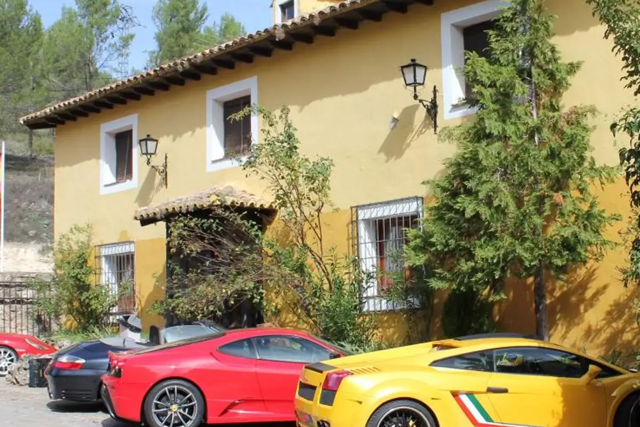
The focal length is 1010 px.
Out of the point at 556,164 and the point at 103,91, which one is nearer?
the point at 556,164

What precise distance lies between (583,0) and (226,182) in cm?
784

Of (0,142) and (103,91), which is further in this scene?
(0,142)

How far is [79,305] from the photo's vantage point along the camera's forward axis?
71.8 feet

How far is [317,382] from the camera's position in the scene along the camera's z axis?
9481 millimetres

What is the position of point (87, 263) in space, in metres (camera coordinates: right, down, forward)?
(-4.91, 1.08, 22.19)

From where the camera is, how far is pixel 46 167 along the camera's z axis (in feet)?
158

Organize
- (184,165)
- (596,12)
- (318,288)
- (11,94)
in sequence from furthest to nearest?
1. (11,94)
2. (184,165)
3. (318,288)
4. (596,12)

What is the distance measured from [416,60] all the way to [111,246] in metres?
9.50

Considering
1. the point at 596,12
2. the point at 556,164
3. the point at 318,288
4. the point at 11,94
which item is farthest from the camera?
the point at 11,94

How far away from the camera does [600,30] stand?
12.3m

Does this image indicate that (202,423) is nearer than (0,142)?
Yes

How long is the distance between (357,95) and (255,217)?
9.39 feet

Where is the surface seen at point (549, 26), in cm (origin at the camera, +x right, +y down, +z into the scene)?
(293, -240, 1269)

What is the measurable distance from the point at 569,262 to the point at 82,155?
1414 cm

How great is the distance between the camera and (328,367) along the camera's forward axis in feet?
31.3

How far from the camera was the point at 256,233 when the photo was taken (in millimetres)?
16135

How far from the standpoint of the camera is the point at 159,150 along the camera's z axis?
20368mm

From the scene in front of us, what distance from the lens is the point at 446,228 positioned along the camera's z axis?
503 inches

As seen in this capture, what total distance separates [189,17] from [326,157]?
28.5 metres

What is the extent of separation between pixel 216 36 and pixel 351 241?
2791cm

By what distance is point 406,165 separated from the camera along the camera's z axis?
48.9 feet

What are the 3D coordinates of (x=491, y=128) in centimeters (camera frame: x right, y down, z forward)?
(211, -105, 1230)
